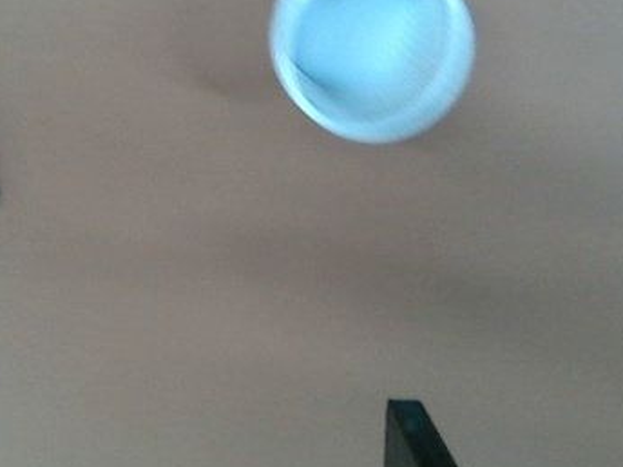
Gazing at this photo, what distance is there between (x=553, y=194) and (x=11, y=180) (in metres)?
0.35

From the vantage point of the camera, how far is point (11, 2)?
15.40 inches

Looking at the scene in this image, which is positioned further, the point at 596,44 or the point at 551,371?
the point at 551,371

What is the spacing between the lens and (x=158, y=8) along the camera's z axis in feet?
1.32

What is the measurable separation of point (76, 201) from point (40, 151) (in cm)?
4.1

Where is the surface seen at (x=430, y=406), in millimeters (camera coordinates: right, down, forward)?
(84, 124, 535)

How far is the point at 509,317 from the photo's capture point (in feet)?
1.67

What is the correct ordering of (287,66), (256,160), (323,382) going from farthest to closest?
(323,382)
(256,160)
(287,66)

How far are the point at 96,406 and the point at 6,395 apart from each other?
6.6 centimetres

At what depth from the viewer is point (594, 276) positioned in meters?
0.50

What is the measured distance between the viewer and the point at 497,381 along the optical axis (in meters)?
0.53

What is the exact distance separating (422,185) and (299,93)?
153mm

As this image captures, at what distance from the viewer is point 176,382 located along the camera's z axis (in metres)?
0.51

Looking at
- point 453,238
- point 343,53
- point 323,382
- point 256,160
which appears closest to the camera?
point 343,53

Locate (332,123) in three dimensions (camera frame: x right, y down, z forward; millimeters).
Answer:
(10, -53, 339)

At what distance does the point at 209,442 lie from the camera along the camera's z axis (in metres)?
0.53

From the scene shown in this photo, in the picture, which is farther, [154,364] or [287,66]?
[154,364]

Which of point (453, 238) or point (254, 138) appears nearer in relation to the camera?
point (254, 138)

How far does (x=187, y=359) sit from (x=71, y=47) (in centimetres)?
23.0

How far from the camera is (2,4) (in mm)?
391

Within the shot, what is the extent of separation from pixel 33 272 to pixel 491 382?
332 millimetres

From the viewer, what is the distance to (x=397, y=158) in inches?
17.90

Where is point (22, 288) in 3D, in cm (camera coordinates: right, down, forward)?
(-19.8, 3.8, 46.8)
